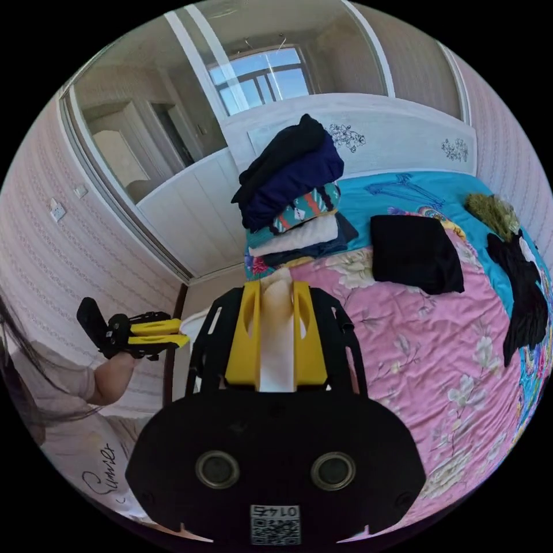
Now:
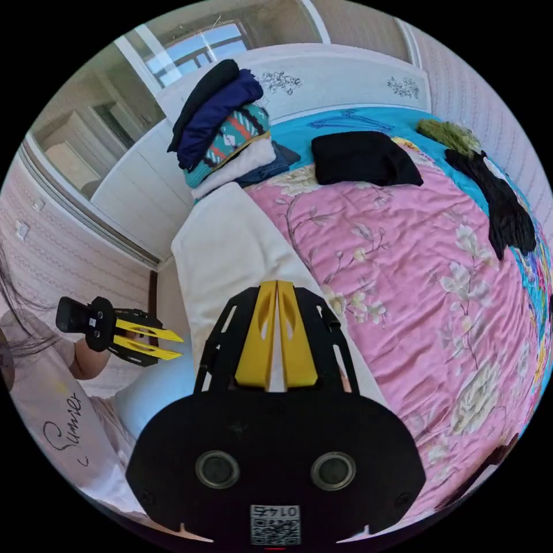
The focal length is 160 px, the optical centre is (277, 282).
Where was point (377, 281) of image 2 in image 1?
[401, 391]
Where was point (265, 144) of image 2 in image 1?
[331, 222]
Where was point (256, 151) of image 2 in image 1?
[321, 228]
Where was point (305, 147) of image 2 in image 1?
[363, 222]
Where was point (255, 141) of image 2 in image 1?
[322, 217]
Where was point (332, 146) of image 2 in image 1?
[393, 235]
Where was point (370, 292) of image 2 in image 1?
[393, 399]
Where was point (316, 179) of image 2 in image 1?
[372, 271]
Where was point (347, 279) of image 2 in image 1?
[380, 388]
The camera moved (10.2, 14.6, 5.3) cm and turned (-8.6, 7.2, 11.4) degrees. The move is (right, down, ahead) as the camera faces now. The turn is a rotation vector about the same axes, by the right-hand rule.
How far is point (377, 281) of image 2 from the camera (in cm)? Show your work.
Match in image 1: (401, 391)
Lens distortion: too large to triangulate
Estimated depth ≈ 25.5 cm
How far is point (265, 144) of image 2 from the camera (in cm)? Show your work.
Match in image 1: (331, 222)
Lens distortion: too large to triangulate
Estimated depth ≈ 38.7 cm
